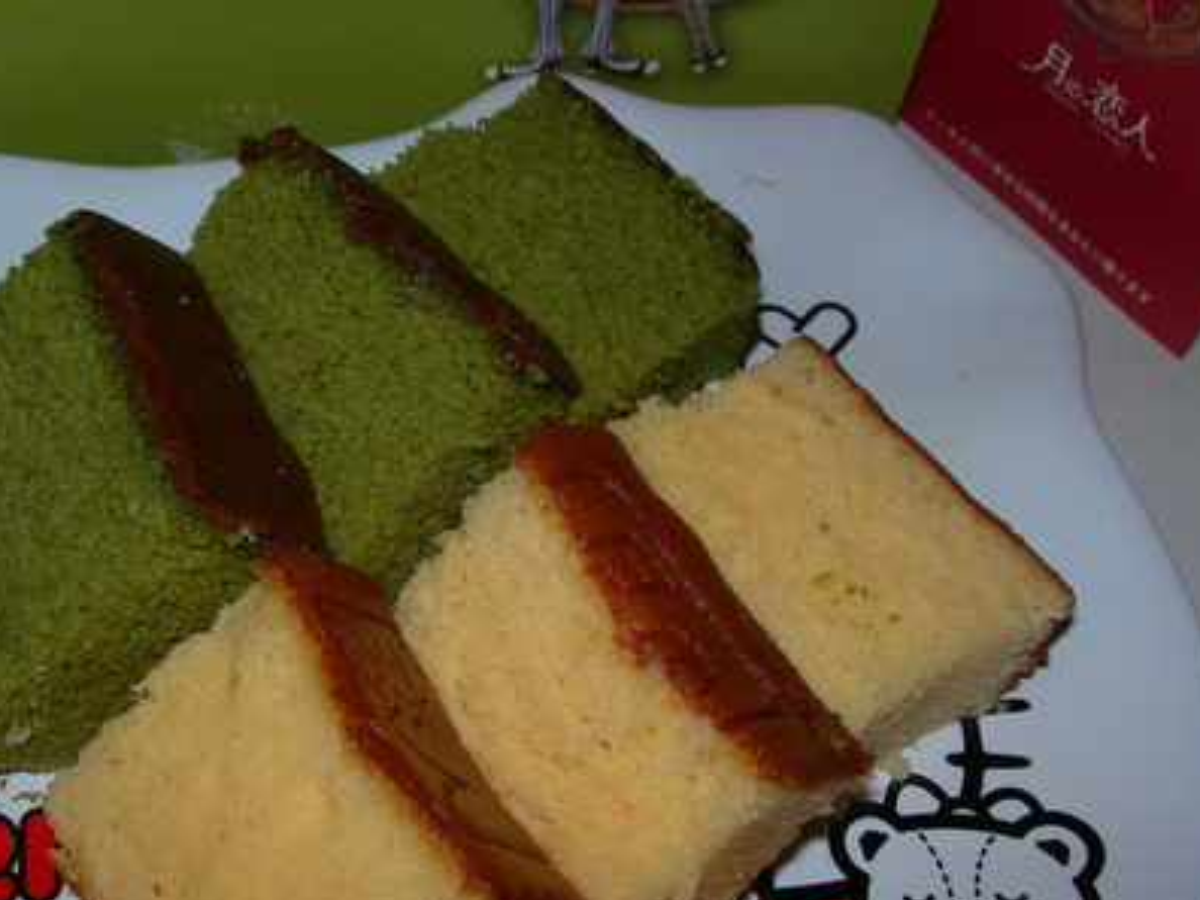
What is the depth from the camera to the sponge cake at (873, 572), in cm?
25.9
